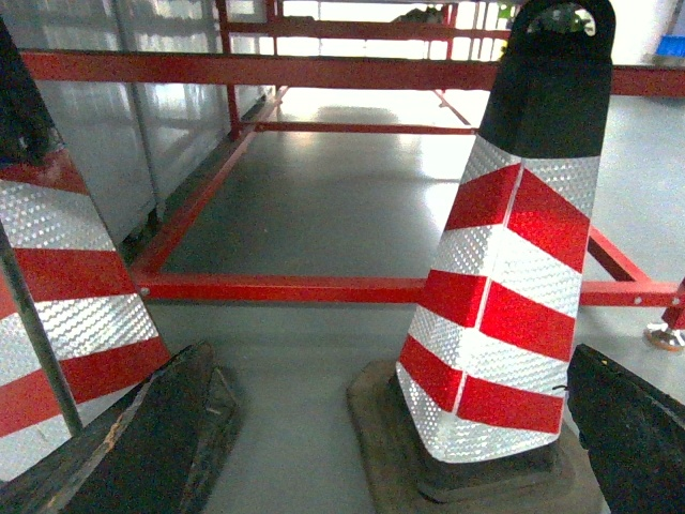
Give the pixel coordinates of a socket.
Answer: No socket in view, so I can't say.
The striped cone seen at (503, 289): more than 1m from the lens or not?
Answer: nope
What is the depth value of the spot at (62, 147)? Round it.
Answer: 0.45m
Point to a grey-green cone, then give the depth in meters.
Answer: The camera can't see the grey-green cone from here.
